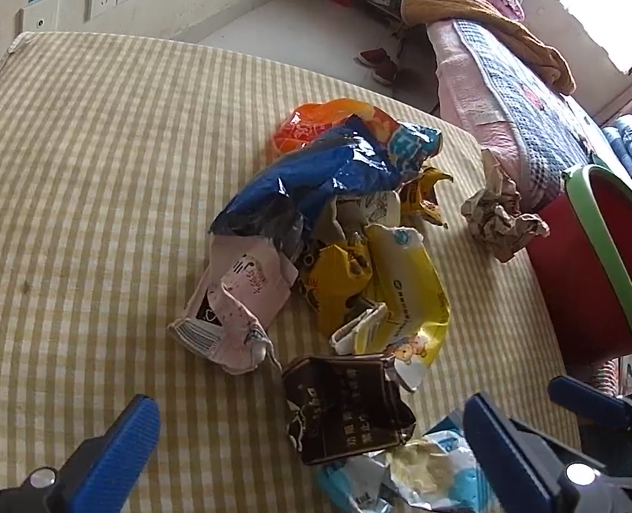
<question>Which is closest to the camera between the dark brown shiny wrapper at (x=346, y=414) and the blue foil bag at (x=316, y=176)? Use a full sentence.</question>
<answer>Between the blue foil bag at (x=316, y=176) and the dark brown shiny wrapper at (x=346, y=414), the nearer to the camera turns out to be the dark brown shiny wrapper.</answer>
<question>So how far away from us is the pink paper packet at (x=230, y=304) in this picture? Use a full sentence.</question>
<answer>The scene depth at the pink paper packet at (x=230, y=304) is 16.0 centimeters.</answer>
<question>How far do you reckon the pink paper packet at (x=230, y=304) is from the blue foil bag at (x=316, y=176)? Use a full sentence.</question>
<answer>The straight-line distance between the pink paper packet at (x=230, y=304) and the blue foil bag at (x=316, y=176) is 7.8 centimeters.</answer>
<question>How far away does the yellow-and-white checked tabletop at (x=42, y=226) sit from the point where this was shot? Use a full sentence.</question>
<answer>Measured from the camera, the yellow-and-white checked tabletop at (x=42, y=226) is 17.2 centimeters away.</answer>
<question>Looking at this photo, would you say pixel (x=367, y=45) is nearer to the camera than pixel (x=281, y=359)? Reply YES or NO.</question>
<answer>NO</answer>
